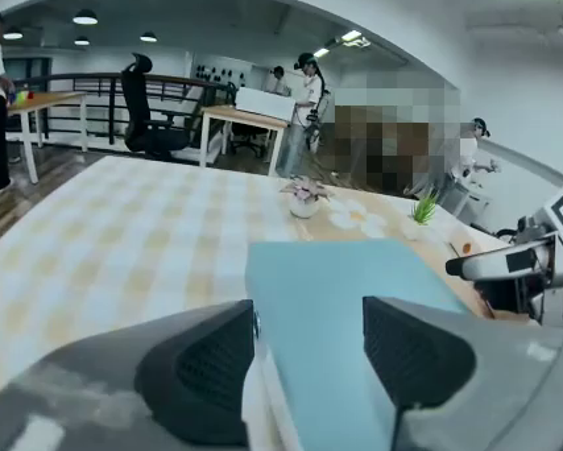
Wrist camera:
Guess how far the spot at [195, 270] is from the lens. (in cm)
24.3 cm.
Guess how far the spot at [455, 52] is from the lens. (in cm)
158.3 cm.
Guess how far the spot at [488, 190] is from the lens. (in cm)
190.4 cm.
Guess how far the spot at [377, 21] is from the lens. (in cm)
147.0 cm.
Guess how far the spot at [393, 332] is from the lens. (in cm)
7.5 cm.
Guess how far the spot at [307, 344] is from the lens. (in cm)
13.8 cm.
